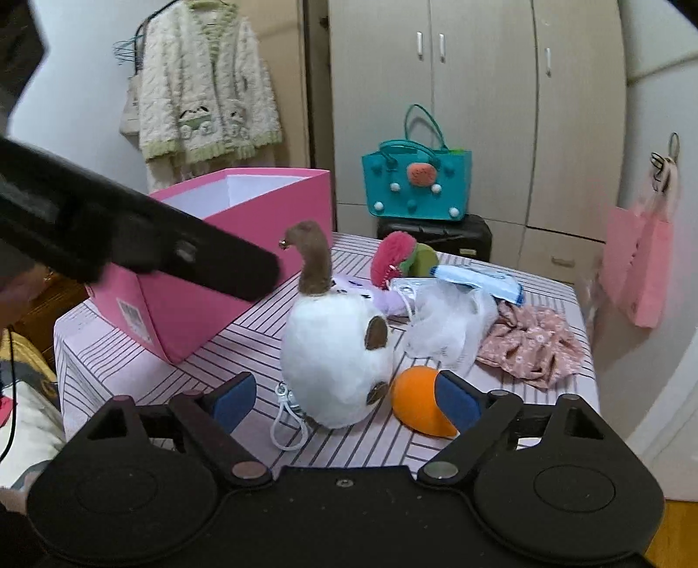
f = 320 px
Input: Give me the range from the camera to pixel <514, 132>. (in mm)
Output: 847 millimetres
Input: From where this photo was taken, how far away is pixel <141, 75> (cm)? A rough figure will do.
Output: 93 centimetres
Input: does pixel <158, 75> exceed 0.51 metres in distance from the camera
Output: yes
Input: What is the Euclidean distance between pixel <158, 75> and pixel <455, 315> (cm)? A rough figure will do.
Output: 110 centimetres
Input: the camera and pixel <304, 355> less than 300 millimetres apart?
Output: yes
